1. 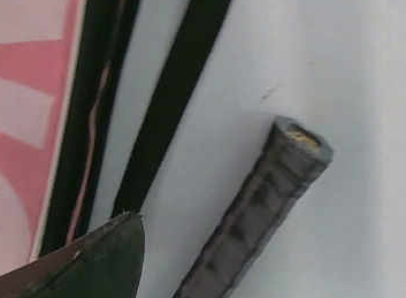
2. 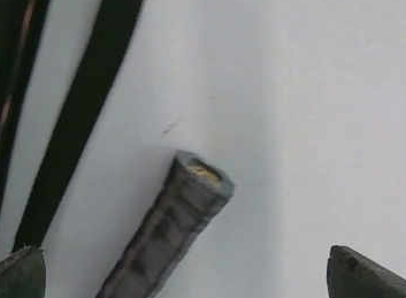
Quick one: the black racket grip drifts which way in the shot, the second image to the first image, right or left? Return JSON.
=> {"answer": "right"}
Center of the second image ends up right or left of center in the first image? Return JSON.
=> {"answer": "right"}
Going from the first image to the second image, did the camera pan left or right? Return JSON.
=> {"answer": "right"}
